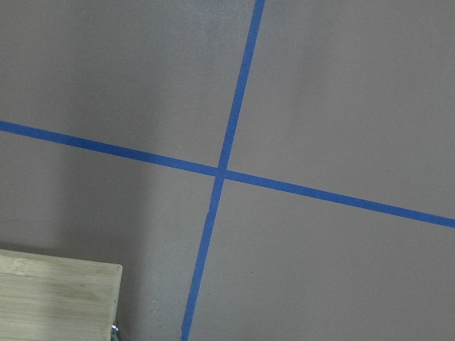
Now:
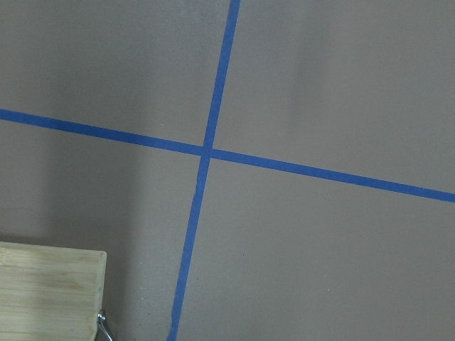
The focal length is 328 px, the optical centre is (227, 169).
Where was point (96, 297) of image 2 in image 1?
[111, 308]
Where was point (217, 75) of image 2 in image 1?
[233, 101]
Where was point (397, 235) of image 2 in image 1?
[400, 258]
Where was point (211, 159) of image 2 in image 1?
[225, 180]
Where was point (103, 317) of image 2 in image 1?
[116, 328]
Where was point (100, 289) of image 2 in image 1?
[115, 301]
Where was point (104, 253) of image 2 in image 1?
[120, 266]
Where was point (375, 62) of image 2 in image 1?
[383, 93]
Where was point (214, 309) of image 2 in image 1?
[222, 323]
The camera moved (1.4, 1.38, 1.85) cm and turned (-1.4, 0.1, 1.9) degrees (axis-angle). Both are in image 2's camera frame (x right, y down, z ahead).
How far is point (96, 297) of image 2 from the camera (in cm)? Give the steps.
Match in image 1: (111, 308)
Lens distortion: small
With the camera's turn undone = (111, 308) rotated by (1.4, -0.1, -1.9) degrees = (116, 302)
Disparity in x = 116 - 96 = 20 px
Pixels from centre = 116 - 227 = -111 px
Depth = (focal length × move right - pixels from centre × move ahead) / disparity = (328 × 1.4 - (-111) × 1.85) / 20 = (459.2 - (-205.35)) / 20 = 664.55 / 20 = 33.2 cm
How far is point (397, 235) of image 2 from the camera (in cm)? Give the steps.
Match in image 1: (400, 258)
Lens distortion: small
With the camera's turn undone = (400, 258) rotated by (1.4, -0.1, -1.9) degrees = (401, 244)
Disparity in y = 244 - 235 = 9 px, too small to triangulate
Depth ≈ 37.6 cm
